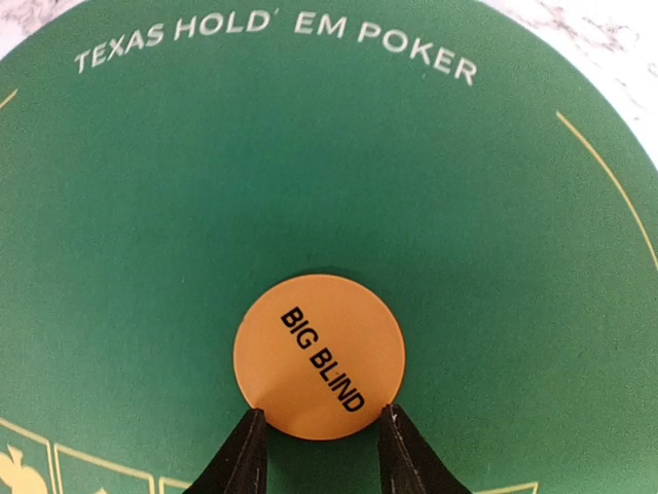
Question: Measure how far the orange button at (318, 355) and the spot at (108, 339) are from each other. Give it in centimetres. A rough figure will do. Just the number. Don't guess: give "not visible" if it isn't shown.
Answer: 7

Question: Where in the image do you see a green mat, and how far from the camera (in centimetres)? Don't guess: give "not visible" if it isn't shown.
Answer: (308, 175), 11 centimeters

Question: The spot at (198, 64) — depth, in centimetres? A rough figure will do. Just the number.
Answer: 11

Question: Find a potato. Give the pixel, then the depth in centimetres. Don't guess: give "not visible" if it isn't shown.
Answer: not visible

